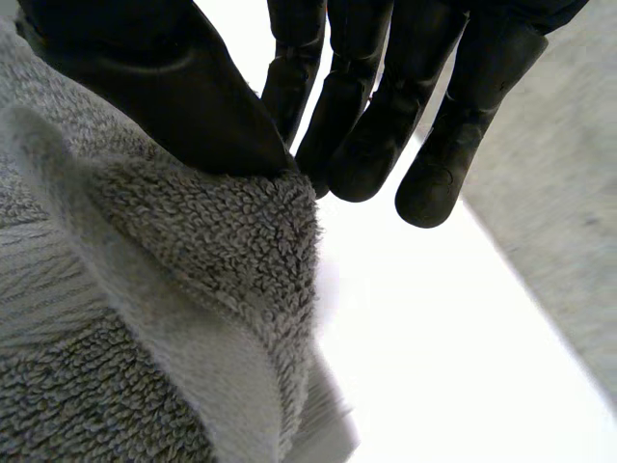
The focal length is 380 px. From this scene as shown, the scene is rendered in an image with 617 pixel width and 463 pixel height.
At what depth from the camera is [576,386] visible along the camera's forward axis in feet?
1.407

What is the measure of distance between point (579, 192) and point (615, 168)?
0.138ft

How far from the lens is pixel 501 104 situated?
1.605 ft

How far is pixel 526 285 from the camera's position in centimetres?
50.5

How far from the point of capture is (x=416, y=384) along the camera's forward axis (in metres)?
0.263

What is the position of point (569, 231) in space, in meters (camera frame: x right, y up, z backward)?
(0.328, -0.003, -0.467)

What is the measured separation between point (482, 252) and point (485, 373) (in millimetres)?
184

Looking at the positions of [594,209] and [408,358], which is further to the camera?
[594,209]

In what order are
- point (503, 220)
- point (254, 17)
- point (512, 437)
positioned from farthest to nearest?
point (503, 220)
point (254, 17)
point (512, 437)

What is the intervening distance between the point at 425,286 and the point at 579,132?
0.294 metres

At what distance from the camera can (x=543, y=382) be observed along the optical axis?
380 millimetres

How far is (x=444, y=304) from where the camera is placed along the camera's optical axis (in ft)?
1.116

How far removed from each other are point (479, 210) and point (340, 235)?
312 mm

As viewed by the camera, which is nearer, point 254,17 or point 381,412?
point 381,412

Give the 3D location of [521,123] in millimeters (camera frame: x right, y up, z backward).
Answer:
(275, 133, -480)

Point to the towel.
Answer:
(193,251)

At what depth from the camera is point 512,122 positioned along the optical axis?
486 millimetres

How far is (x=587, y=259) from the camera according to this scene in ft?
1.512
